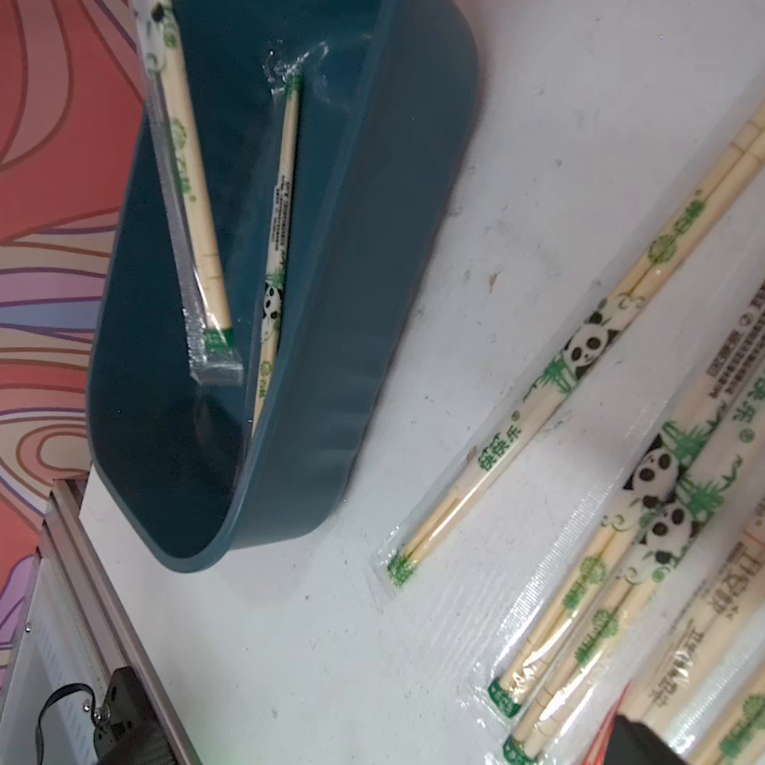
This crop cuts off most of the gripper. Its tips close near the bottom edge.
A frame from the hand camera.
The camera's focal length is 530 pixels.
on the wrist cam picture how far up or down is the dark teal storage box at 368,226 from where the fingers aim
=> Up by 3 inches
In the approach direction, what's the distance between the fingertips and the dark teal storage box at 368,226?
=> 5 inches
